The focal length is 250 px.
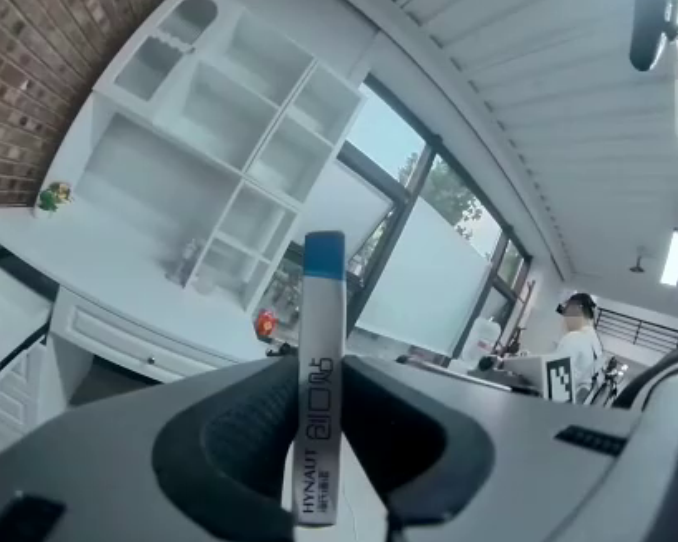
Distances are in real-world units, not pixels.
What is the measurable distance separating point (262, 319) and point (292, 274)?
0.365m

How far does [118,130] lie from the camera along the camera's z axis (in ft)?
2.599

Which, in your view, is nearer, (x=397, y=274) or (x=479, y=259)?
(x=397, y=274)

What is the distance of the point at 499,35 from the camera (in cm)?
106.8

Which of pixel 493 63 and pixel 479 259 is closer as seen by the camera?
pixel 493 63

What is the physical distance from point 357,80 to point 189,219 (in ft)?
4.244

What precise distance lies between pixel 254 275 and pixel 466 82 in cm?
211.0

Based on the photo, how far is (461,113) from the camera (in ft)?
5.591

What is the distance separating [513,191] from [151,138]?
10.022 feet

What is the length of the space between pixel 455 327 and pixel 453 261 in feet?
2.729

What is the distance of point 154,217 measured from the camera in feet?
3.277

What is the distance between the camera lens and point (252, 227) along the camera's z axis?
1231mm

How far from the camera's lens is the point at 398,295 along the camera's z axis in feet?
7.244

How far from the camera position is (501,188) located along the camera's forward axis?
7.605 feet

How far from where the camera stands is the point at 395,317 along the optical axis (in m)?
2.264

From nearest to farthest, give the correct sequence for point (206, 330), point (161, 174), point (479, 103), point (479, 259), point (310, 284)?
point (310, 284)
point (206, 330)
point (161, 174)
point (479, 103)
point (479, 259)

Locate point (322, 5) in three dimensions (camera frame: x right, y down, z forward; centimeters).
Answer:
(-6.2, -165.1, 105.7)

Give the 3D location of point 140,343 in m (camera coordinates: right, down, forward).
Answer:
(-0.514, 0.209, 0.540)

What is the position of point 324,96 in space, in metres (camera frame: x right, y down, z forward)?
(-0.062, -0.879, 1.082)

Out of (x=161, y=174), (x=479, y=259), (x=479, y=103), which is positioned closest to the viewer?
(x=161, y=174)

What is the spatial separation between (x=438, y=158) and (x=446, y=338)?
6.380 ft

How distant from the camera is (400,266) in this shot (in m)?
2.128

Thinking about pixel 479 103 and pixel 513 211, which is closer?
pixel 479 103
